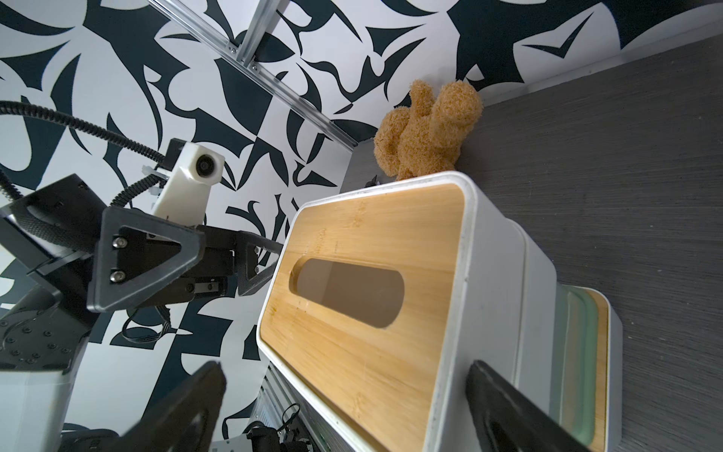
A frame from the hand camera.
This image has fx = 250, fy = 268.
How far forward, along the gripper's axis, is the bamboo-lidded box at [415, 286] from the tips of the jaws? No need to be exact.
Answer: 3 centimeters
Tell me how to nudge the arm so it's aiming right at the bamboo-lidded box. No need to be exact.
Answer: 3 centimeters to the right; 1 centimeter up
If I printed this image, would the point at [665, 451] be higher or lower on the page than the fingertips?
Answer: lower
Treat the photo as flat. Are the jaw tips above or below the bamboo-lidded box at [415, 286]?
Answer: below
